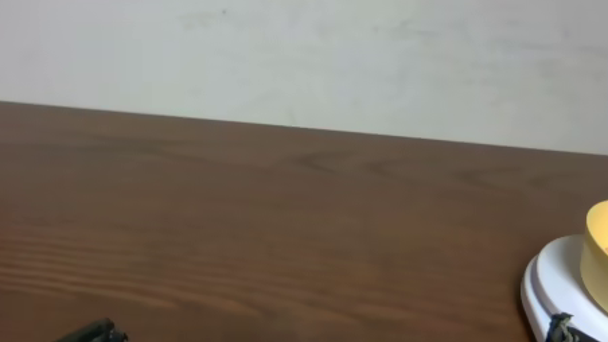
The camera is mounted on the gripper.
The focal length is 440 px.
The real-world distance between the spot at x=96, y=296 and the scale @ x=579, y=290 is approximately 351 mm.
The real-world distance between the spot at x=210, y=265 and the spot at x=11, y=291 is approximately 141 mm.
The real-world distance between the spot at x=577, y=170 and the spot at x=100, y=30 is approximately 651 mm.
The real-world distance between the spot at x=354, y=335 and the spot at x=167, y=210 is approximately 224 mm.
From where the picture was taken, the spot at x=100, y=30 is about 594 mm away.
